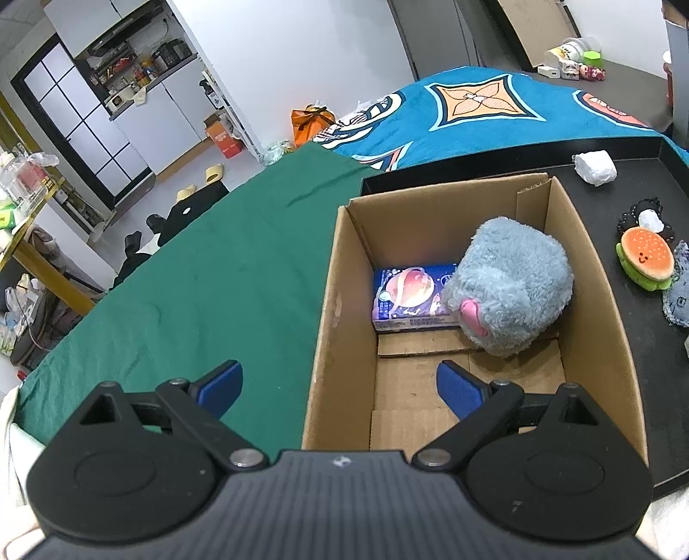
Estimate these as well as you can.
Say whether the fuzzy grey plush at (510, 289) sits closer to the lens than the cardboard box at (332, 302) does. Yep.
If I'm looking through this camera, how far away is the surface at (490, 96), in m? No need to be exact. Approximately 0.43 m.
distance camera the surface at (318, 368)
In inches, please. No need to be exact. Approximately 6 in.
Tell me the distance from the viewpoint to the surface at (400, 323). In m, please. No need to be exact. Approximately 0.23 m.
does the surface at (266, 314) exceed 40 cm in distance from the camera Nope.
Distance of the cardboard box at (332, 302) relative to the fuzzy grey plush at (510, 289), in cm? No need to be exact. Approximately 10 cm.
